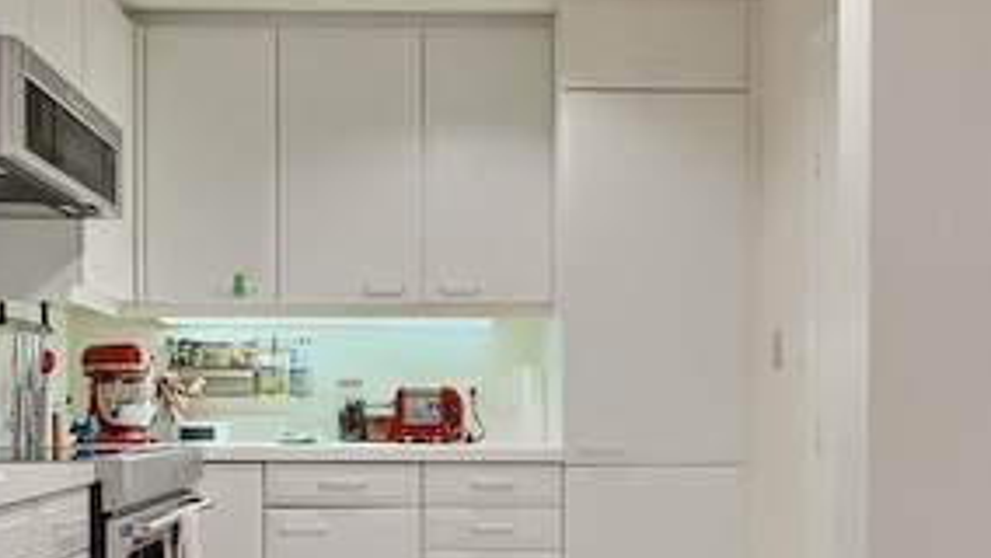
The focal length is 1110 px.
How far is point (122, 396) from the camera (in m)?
3.312
